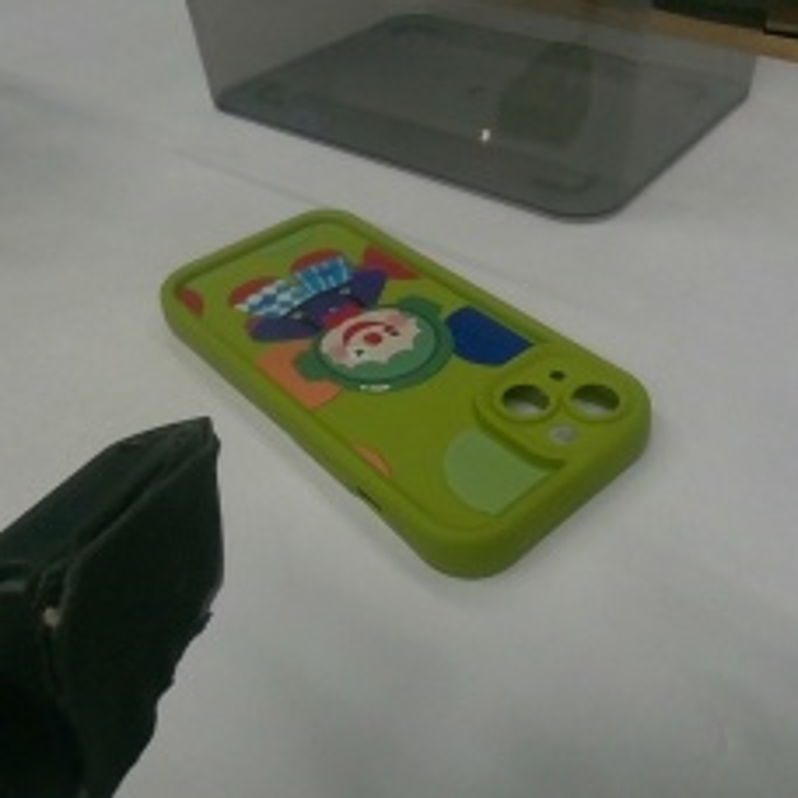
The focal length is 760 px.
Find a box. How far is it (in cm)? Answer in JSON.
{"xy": [530, 99], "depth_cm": 26.3}
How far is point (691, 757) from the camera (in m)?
0.14
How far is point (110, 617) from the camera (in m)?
0.07
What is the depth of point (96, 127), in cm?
36.5
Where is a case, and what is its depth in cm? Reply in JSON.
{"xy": [460, 411], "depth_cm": 20.0}
